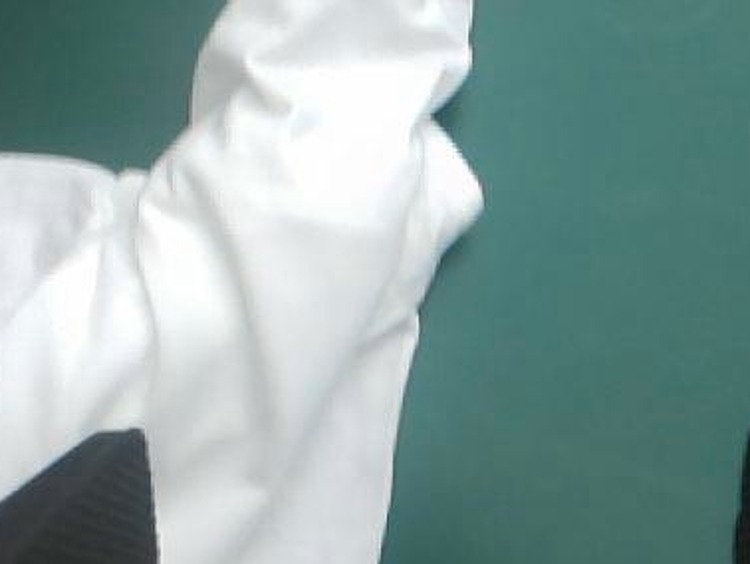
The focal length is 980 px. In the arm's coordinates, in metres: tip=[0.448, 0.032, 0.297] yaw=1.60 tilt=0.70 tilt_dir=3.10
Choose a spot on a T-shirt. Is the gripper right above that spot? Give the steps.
T-shirt: at (278, 380)
Spot straight below the gripper: (387, 547)
Error right in the image: about -0.036 m
Error up in the image: about 0.046 m
Image right, in the arm's axes = (cos(yaw), sin(yaw)) = (cos(1.60), sin(1.60)) = (-0.029, 1.000)
Image up, in the arm's axes = (-sin(yaw), cos(yaw)) = (-1.000, -0.029)
Move = error right * image right + error up * image up = -0.036 * (-0.029, 1.000) + 0.046 * (-1.000, -0.029) = (-0.045, -0.037) m
Goal = tip + move = (0.448, 0.032) + (-0.045, -0.037) = (0.403, -0.005) m
Distance to move = sqrt((-0.045)^2 + (-0.037)^2) = 0.058 m
Lined up (within 0.02 m)? 0.058 >= 0.02, so no
